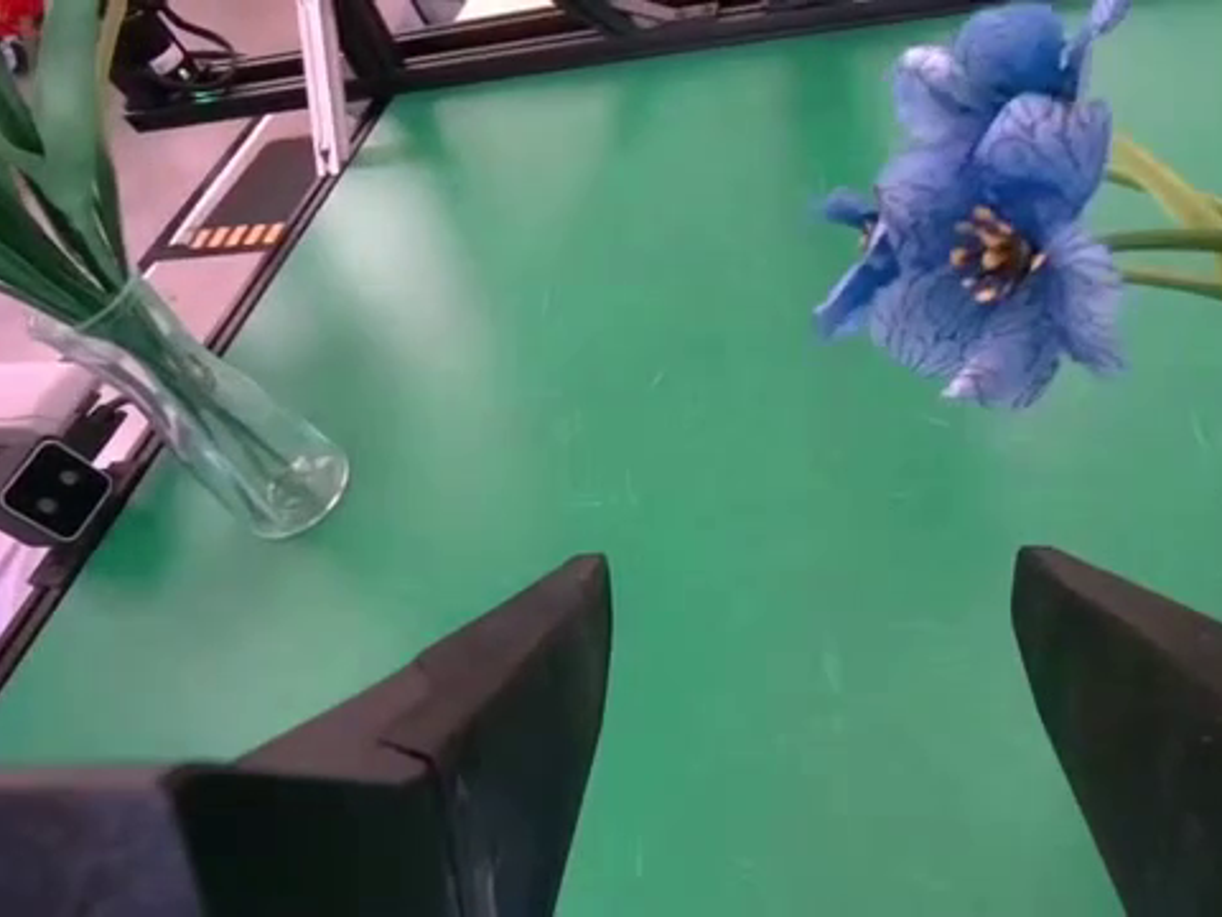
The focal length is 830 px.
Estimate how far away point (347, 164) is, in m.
0.662
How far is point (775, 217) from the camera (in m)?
0.500
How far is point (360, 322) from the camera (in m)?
0.532
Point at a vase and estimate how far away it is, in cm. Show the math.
Pixel: (258, 457)
Opposite edges: (95, 315), (325, 516)
Apparent size = √((325 − 95)² + (516 − 315)²) = 305 px
Real size ≈ 14.3 cm
Depth = focal length × real size / apparent size = 830 × 14.3 / 305 = 38.9 cm
